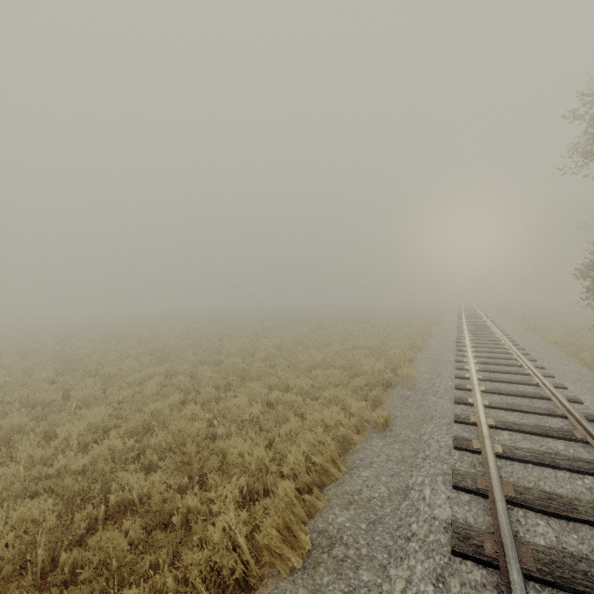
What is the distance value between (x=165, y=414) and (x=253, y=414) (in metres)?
1.97

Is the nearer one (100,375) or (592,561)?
(592,561)

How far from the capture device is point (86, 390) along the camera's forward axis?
8773 mm

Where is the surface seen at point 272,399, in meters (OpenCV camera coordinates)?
(-0.67, 2.79, 8.09)

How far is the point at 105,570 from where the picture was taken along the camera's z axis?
3.26 metres

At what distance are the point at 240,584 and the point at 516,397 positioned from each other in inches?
272

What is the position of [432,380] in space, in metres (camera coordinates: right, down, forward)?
(4.10, 2.53, 8.95)

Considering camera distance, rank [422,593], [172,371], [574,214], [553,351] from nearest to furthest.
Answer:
[422,593]
[172,371]
[553,351]
[574,214]

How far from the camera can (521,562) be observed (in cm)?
273

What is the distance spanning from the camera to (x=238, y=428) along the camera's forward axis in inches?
272

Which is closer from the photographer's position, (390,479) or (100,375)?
(390,479)

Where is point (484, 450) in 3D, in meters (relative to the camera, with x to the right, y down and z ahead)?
(2.90, 2.38, 4.60)

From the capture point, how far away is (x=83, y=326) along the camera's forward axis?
99.0ft

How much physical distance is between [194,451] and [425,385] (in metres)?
6.42

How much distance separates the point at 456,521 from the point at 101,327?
1316 inches

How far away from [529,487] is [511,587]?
1896 mm

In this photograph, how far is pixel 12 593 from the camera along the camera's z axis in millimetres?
3354

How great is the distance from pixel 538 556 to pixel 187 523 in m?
4.20

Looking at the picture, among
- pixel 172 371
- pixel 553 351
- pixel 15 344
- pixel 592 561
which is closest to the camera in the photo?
pixel 592 561

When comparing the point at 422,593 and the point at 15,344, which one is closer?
the point at 422,593

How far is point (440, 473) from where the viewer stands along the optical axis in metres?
4.18
